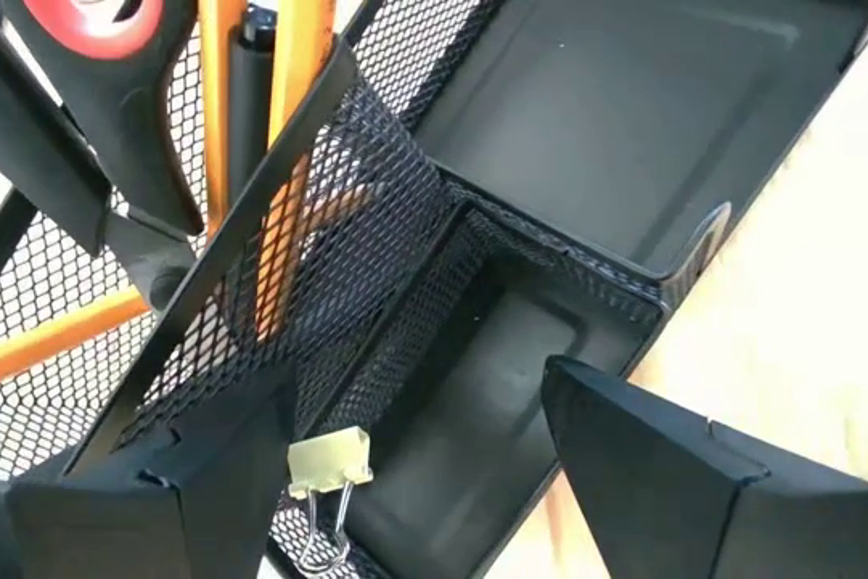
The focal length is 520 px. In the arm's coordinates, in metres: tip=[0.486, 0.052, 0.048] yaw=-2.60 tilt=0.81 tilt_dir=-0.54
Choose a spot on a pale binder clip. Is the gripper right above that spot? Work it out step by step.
Pale binder clip: pixel (327, 464)
Spot straight below the gripper: (483, 409)
Gap right in the picture ≈ -0.011 m
Gap up in the picture ≈ -0.017 m
Picture right, in the arm's axes = (cos(yaw), sin(yaw)) = (cos(-2.60), sin(-2.60)) = (-0.857, -0.516)
Picture up, in the arm's axes = (-sin(yaw), cos(yaw)) = (0.516, -0.857)
Move = gap right × picture right + gap up × picture up = -0.011 × (-0.857, -0.516) + (-0.017) × (0.516, -0.857) = (0.001, 0.020) m
Goal = tip + move = (0.486, 0.052) + (0.001, 0.020) = (0.487, 0.072) m
Distance to move = √(0.001² + 0.020²) = 0.02002 m
Lined up (within 0.02 m)? 0.02002 ≥ 0.02, so no
